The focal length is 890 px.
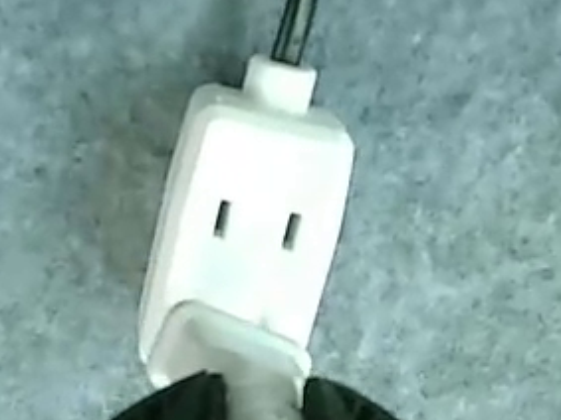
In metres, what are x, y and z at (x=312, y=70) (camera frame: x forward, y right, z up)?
(0.122, 0.004, 0.019)

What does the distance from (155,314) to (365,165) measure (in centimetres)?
3.8

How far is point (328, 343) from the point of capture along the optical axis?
142 mm

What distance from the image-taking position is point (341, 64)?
126 millimetres

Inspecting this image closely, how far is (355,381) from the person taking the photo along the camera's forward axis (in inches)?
5.71

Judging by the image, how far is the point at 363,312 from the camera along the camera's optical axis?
14.0cm

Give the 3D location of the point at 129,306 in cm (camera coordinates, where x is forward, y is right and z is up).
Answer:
(13.9, -2.3, -1.5)

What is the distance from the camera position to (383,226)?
13.5 centimetres

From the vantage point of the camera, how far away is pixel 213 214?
0.127 meters

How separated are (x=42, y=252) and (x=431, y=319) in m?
0.061

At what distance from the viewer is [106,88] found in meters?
0.126

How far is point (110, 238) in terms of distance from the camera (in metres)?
0.134

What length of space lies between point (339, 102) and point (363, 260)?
0.084 feet

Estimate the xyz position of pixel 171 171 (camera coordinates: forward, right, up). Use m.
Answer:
(0.130, -0.016, 0.006)

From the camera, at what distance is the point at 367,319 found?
0.463ft

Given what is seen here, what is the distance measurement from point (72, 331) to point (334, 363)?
0.137 feet

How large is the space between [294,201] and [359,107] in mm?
17
